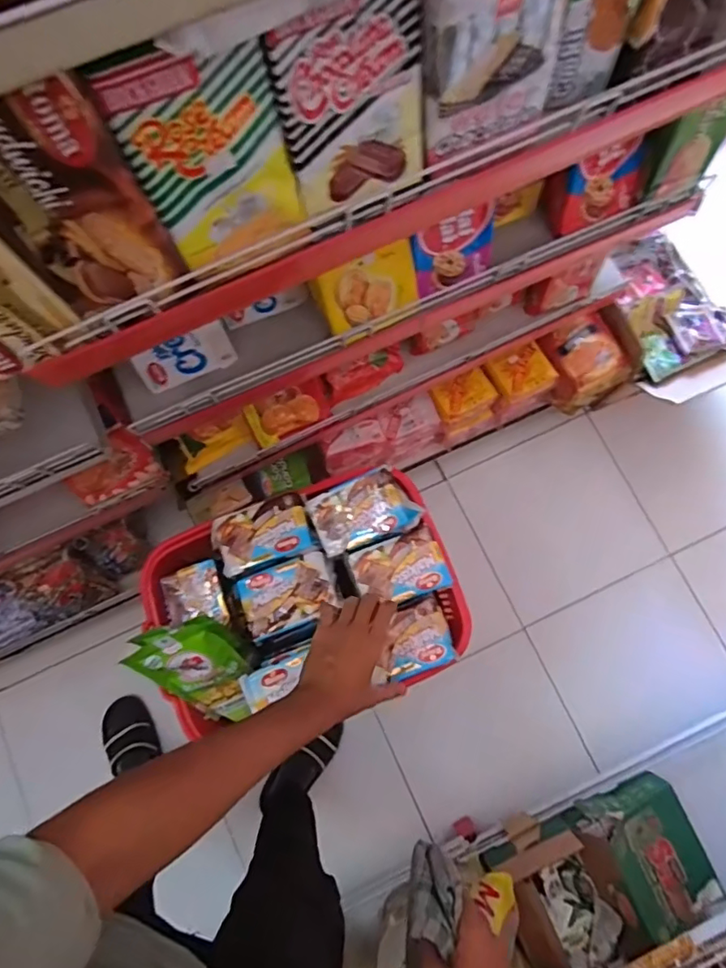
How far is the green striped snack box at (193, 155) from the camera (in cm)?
41.3
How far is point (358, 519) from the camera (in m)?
0.676
